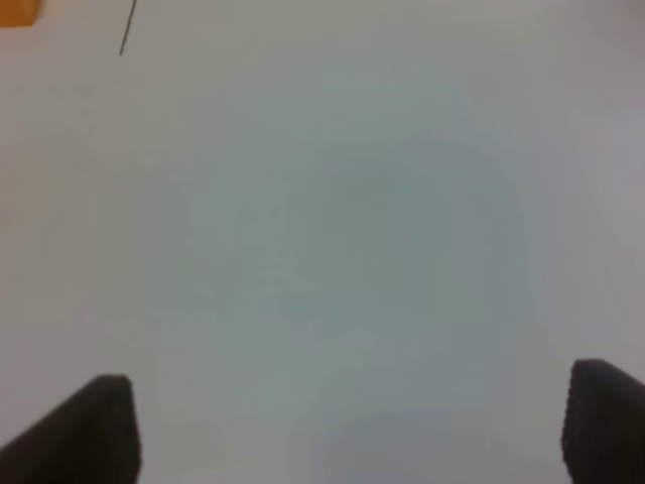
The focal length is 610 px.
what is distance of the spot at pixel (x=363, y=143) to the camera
That's 48 cm.
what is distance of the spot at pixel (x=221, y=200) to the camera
That's 45 cm.
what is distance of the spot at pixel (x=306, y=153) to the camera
That's 47 cm.
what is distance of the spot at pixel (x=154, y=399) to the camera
That's 36 cm.
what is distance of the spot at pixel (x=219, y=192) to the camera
That's 45 cm.
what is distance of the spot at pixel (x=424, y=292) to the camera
That's 40 cm.
